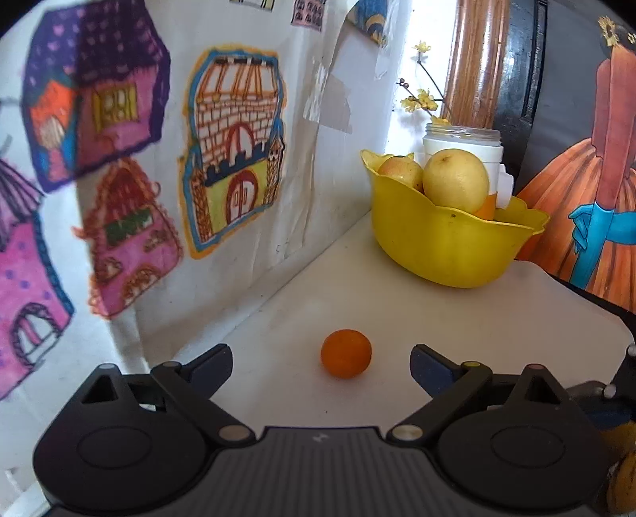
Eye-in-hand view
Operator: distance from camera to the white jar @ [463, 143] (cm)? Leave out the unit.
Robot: 21.8
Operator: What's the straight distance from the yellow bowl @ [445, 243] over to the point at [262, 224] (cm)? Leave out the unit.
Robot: 15.3
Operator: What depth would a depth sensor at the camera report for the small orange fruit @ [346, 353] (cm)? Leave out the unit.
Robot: 18.1
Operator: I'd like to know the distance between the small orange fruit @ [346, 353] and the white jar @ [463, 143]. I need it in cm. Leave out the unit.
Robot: 20.1
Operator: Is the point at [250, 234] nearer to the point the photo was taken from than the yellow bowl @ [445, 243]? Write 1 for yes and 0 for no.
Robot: 1
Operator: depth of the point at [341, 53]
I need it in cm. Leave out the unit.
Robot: 19.0
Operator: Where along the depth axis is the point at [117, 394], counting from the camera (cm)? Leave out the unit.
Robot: 6.6
